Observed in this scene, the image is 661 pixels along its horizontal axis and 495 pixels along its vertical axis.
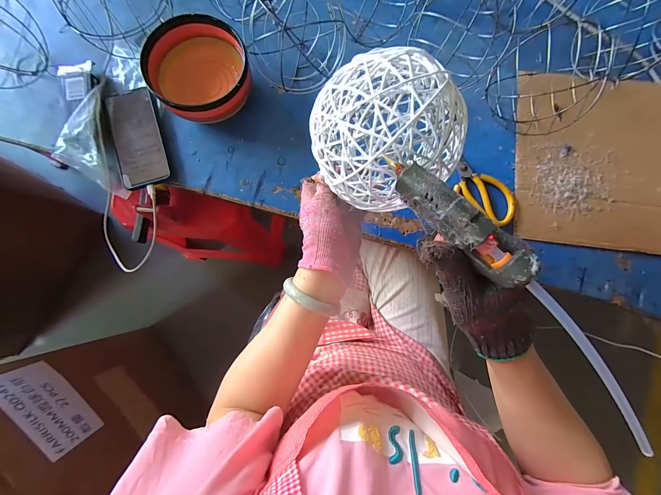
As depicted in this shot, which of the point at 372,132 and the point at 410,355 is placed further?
the point at 410,355

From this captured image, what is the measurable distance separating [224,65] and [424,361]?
604 mm

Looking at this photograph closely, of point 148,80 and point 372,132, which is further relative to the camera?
point 148,80

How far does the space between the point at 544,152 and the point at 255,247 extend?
2.017 feet

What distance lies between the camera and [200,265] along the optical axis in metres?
1.076

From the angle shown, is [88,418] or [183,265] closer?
[88,418]

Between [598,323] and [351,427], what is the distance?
145.0 centimetres

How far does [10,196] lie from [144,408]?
2.785 ft

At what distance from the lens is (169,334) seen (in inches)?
39.77

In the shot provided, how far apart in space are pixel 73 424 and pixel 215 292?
52.8 cm

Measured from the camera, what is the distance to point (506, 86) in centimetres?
49.0

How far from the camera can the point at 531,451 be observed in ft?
1.002

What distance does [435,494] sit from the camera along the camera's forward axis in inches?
8.12

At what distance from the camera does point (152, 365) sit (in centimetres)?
86.2

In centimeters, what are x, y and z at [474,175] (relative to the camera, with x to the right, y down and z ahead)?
(23.4, -11.6, 45.5)

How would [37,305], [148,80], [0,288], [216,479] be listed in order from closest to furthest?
[216,479]
[148,80]
[0,288]
[37,305]

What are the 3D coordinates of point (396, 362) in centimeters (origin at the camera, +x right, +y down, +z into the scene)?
(10.1, 17.5, 42.8)

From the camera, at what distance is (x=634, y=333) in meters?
1.143

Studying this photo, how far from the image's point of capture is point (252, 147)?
46.8 cm

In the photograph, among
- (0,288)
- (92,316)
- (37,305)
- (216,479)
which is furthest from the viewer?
(92,316)

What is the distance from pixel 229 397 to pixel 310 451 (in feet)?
0.457

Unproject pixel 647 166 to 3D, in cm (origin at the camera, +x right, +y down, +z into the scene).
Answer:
(55.1, -14.1, 48.9)

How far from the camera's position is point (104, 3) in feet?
1.655
